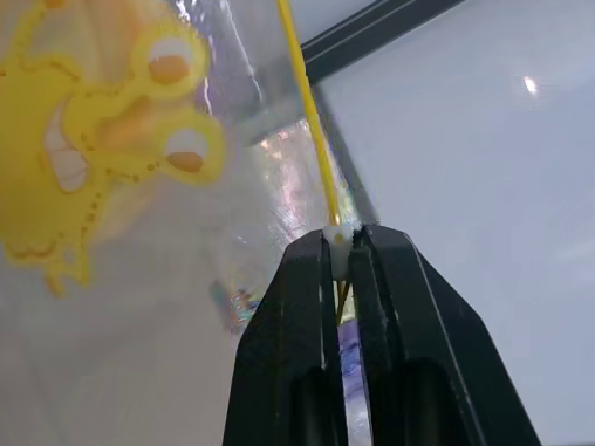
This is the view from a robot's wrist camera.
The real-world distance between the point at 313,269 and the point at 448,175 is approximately 0.61m.
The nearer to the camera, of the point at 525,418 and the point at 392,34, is the point at 525,418.
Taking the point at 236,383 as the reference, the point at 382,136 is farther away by 0.61m.
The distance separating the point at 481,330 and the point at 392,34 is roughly 0.67m.
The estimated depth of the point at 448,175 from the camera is 0.65m.
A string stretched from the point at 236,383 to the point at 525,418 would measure 0.04m.
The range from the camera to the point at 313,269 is 0.08m.
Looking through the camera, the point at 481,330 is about 0.07m away.
